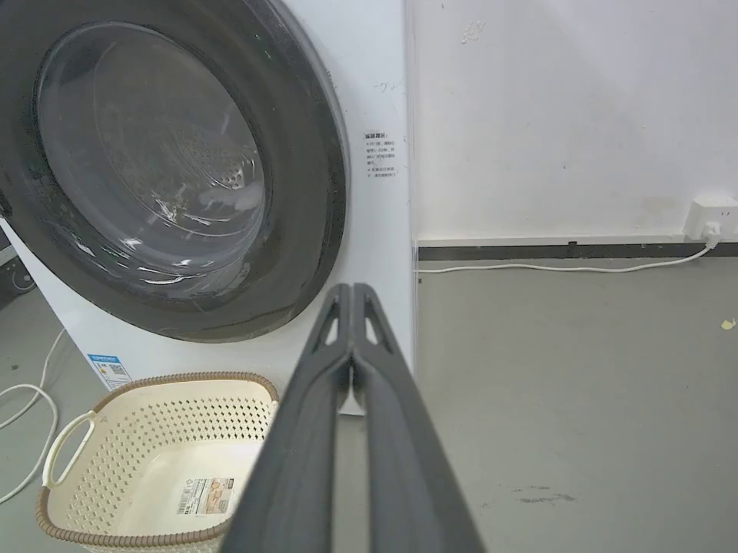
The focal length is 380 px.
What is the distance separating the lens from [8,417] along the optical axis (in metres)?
0.72

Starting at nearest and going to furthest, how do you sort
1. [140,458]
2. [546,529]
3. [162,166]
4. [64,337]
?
1. [162,166]
2. [546,529]
3. [140,458]
4. [64,337]

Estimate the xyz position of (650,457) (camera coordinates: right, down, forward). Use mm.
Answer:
(425, 274, 582)

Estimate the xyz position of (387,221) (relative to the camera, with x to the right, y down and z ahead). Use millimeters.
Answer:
(21, -63, 430)

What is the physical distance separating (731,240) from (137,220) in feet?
4.17

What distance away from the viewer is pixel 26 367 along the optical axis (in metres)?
0.85

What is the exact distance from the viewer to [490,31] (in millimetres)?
771

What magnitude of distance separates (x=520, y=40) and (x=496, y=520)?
0.87 m

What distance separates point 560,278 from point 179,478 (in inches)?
36.74

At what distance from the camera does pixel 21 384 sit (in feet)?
2.63

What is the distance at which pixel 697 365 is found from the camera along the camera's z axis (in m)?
0.71

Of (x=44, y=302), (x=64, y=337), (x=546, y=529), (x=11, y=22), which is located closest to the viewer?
(x=11, y=22)

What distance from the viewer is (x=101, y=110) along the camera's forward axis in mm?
431

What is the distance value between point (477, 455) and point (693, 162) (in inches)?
32.17

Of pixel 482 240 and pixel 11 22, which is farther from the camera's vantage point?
pixel 482 240

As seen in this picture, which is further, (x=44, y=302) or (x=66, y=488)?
(x=44, y=302)

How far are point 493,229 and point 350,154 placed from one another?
70.4cm

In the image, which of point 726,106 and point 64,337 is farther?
point 64,337

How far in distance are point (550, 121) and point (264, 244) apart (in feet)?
2.43

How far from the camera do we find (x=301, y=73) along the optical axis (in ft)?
1.02

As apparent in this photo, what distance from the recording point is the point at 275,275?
1.439 feet

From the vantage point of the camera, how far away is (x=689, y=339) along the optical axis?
0.76 meters

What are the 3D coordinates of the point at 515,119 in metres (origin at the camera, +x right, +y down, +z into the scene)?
(0.326, -0.352, 0.856)
